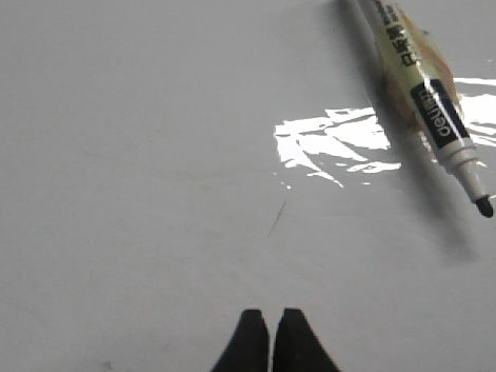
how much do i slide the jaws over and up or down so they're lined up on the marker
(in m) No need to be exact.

right: 0.06, up: 0.04

